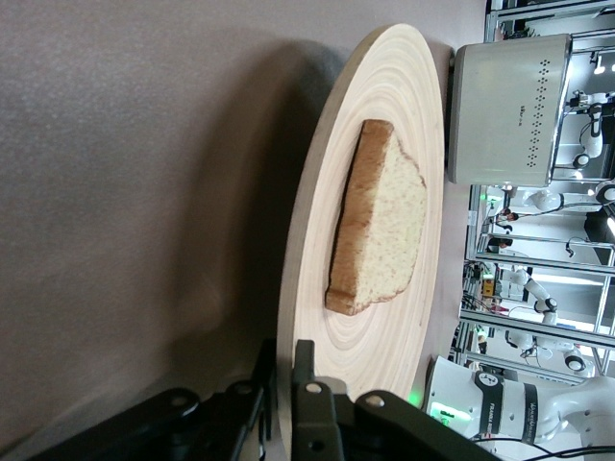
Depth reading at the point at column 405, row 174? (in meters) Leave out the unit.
0.260

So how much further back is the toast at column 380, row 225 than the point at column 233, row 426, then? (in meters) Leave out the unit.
0.141

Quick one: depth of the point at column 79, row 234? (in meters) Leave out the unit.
0.105

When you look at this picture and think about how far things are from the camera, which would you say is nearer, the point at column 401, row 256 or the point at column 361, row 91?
point at column 361, row 91

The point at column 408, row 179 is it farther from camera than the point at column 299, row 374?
yes

